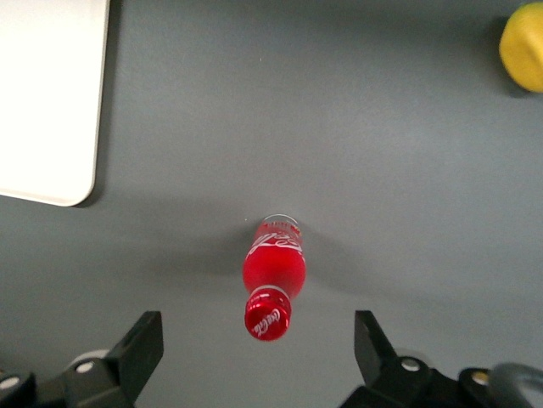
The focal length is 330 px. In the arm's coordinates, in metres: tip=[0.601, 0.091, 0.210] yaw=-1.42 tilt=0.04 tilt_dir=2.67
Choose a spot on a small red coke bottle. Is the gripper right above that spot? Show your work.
Small red coke bottle: pixel (275, 272)
Going straight down, the gripper lands at: (260, 282)
Offset right in the image: about 0.007 m
Offset up in the image: about -0.005 m, ignoring height (the point only appears above the landing spot because of the viewpoint)
Image right, in the arm's axes = (cos(yaw), sin(yaw)) = (cos(-1.42), sin(-1.42)) = (0.150, -0.989)
Image up, in the arm's axes = (-sin(yaw), cos(yaw)) = (0.989, 0.150)
Move = offset right * image right + offset up * image up = 0.007 * (0.150, -0.989) + (-0.005) * (0.989, 0.150) = (-0.004, -0.008) m
Goal = tip + move = (0.601, 0.091) + (-0.004, -0.008) = (0.597, 0.083) m
Distance to move = sqrt((-0.004)^2 + (-0.008)^2) = 0.009 m
Lined up (within 0.02 m)? 0.009 < 0.02, so yes
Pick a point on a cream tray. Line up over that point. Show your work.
Cream tray: pixel (51, 102)
Going straight down, the gripper lands at: (260, 282)
Offset right in the image: about -0.234 m
Offset up in the image: about 0.136 m
Image right, in the arm's axes = (cos(yaw), sin(yaw)) = (cos(-1.42), sin(-1.42)) = (0.150, -0.989)
Image up, in the arm's axes = (-sin(yaw), cos(yaw)) = (0.989, 0.150)
Move = offset right * image right + offset up * image up = -0.234 * (0.150, -0.989) + 0.136 * (0.989, 0.150) = (0.099, 0.252) m
Goal = tip + move = (0.601, 0.091) + (0.099, 0.252) = (0.700, 0.343) m
Distance to move = sqrt(0.099^2 + 0.252^2) = 0.271 m
Lined up already (within 0.02 m)? 0.271 >= 0.02, so no
